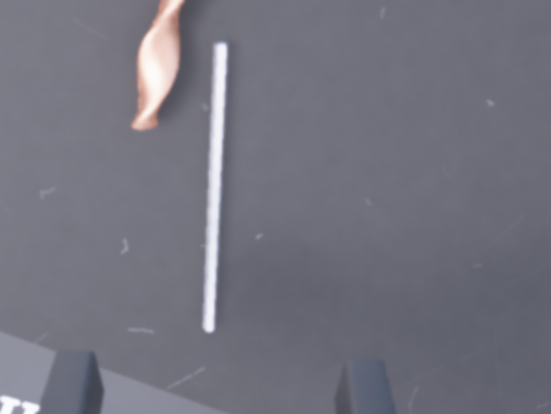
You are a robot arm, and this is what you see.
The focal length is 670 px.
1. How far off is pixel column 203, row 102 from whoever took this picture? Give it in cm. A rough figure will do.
16 cm
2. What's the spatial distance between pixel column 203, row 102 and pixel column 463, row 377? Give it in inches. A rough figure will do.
5 in
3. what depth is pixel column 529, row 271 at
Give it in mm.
192 mm
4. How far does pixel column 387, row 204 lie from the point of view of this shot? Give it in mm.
176 mm
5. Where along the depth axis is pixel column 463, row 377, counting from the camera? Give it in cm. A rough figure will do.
21 cm
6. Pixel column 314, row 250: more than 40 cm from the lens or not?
No
